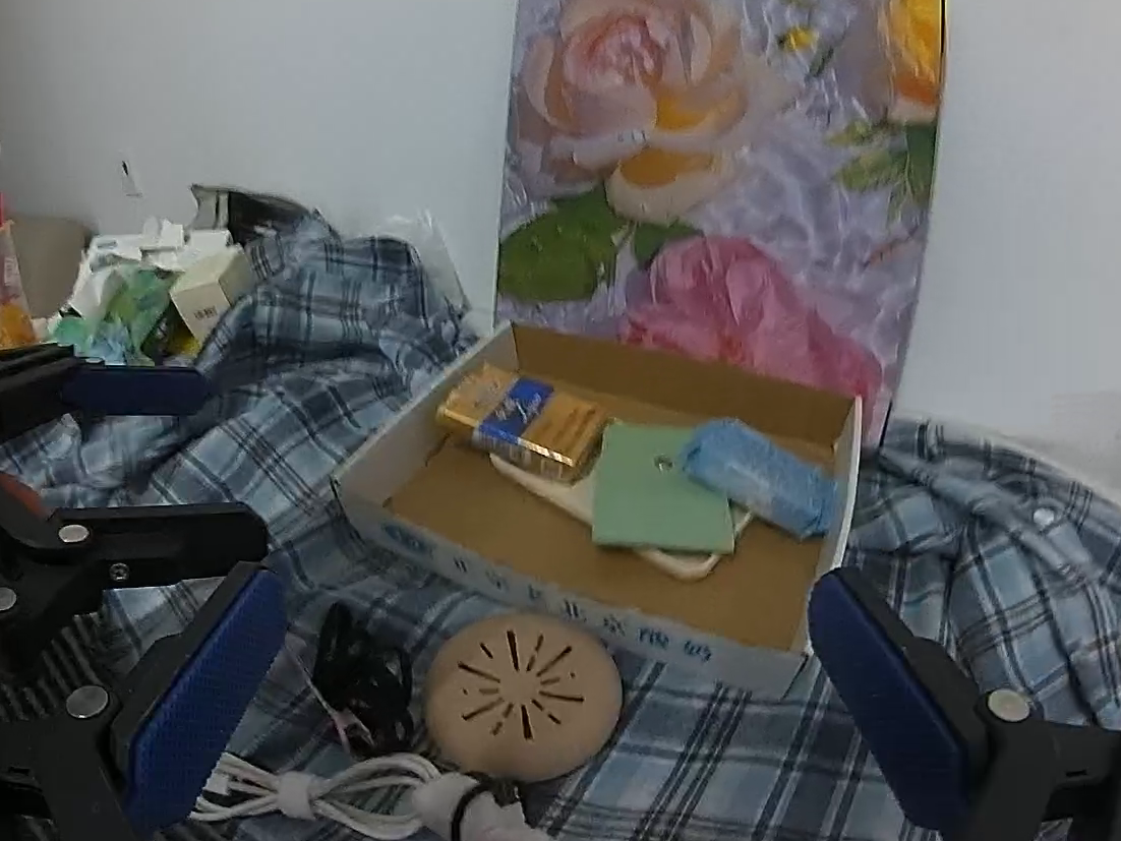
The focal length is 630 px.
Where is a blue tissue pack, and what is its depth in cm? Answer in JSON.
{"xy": [760, 473], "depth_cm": 29.4}
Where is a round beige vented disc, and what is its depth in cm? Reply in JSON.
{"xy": [526, 691], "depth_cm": 22.7}
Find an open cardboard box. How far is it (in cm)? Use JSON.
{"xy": [575, 605], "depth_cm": 24.9}
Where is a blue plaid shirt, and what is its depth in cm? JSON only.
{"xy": [1002, 605], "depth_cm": 21.7}
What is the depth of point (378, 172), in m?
0.573
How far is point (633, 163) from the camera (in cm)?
38.8
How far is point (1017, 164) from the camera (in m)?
0.289
